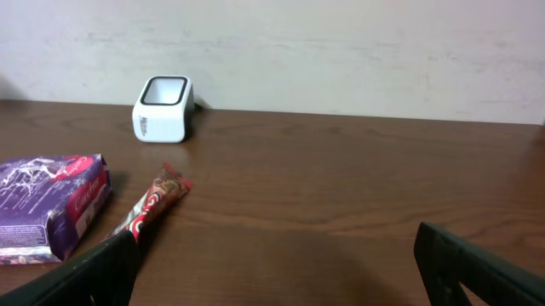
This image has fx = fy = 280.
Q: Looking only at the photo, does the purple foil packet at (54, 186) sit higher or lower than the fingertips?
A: higher
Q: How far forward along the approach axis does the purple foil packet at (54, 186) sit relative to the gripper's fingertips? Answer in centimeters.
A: roughly 17 cm
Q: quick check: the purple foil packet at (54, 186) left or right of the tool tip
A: left
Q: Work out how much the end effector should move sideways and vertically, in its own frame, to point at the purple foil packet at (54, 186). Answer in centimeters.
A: left: 23 cm / down: 8 cm
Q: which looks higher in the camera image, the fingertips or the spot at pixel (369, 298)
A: the fingertips
